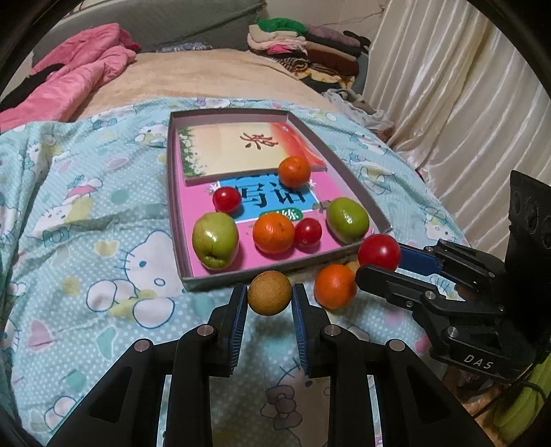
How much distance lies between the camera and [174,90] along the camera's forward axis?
418 mm

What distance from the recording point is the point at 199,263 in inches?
6.91

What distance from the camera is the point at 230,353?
7.1cm

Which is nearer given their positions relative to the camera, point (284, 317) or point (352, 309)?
point (284, 317)

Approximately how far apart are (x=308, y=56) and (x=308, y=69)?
5.21 inches

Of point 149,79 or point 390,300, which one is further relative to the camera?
point 149,79

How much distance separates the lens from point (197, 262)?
6.94 inches

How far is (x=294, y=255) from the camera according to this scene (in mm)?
204

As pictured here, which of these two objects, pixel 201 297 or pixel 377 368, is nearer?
pixel 377 368

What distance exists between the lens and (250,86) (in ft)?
1.77

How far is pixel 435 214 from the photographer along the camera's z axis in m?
0.34

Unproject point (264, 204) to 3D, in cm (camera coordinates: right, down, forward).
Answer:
(-0.8, -3.5, 23.7)

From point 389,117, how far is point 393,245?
1.72 meters

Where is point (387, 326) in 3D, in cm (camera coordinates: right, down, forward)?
(12.4, 9.6, 18.7)

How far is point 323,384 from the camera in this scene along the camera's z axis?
0.14 meters

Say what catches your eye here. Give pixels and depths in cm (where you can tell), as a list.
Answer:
- shallow grey cardboard box tray (351, 179): 27.0 cm
- rough tan-brown round fruit (269, 292): 11.0 cm
- pale blue cartoon-print bedsheet (86, 240)

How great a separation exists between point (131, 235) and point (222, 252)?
0.342 feet

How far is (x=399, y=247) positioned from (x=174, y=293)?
6.83 inches
